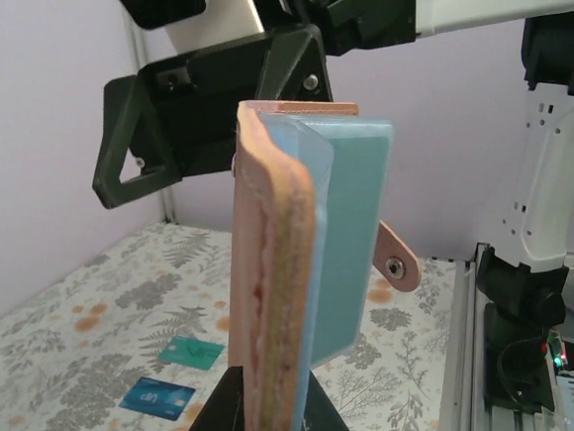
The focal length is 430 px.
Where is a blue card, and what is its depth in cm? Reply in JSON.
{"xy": [156, 398], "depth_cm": 54.6}
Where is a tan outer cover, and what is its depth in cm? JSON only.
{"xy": [273, 233], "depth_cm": 5.9}
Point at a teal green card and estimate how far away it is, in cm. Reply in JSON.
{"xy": [188, 352], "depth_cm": 62.1}
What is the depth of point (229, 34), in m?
0.22
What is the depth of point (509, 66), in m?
0.68
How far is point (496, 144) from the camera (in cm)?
74.0
